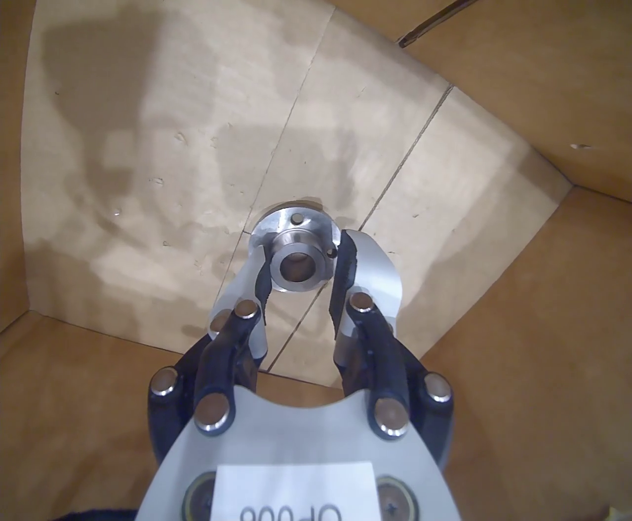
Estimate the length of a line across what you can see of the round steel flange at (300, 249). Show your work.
Real size ≈ 4.7 cm
Edge pixels: (273, 210), (323, 283)
Apparent size = √((323 - 273)² + (283 - 210)²) = 88 px
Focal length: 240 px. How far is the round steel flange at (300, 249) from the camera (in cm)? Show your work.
Depth = focal length · real size / apparent size = 240 · 4.7 / 88 = 12.8 cm
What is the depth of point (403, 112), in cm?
11.2
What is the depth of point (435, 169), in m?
0.12
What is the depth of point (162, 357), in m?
0.16
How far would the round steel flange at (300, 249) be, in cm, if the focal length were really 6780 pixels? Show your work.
Depth = focal length · real size / apparent size = 6780 · 4.7 / 88 = 362.1 cm
